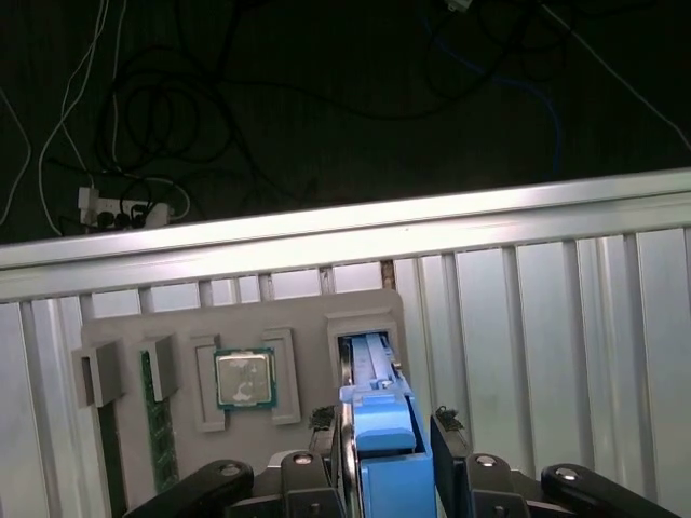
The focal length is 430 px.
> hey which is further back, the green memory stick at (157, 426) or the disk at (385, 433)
I'd go with the green memory stick.
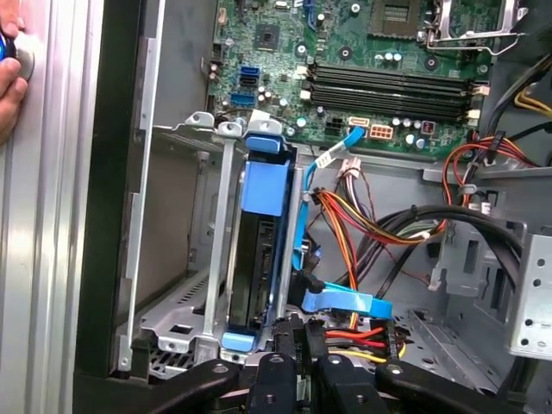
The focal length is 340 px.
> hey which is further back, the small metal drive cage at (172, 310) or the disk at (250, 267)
I'd go with the small metal drive cage.
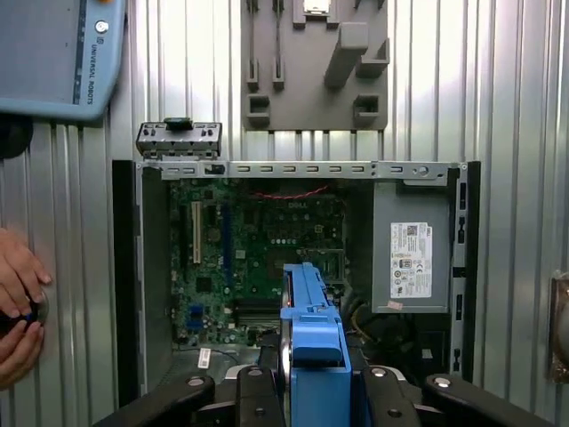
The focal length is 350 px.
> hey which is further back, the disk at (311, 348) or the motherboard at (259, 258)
I'd go with the motherboard.
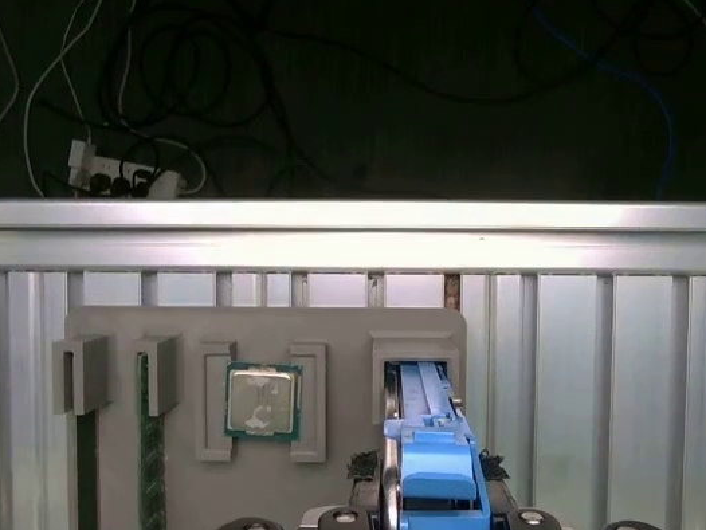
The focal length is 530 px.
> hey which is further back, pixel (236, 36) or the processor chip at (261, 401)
I'd go with pixel (236, 36).
